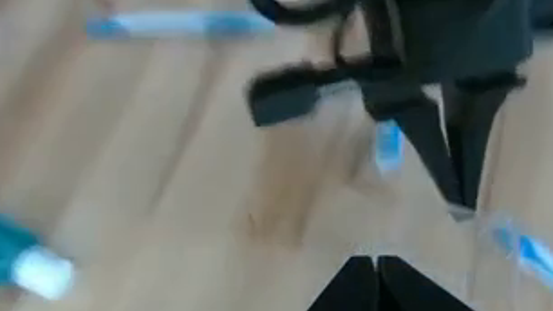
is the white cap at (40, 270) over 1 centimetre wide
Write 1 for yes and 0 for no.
1
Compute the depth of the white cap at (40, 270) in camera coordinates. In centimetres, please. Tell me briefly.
It's about 30.2 centimetres away.
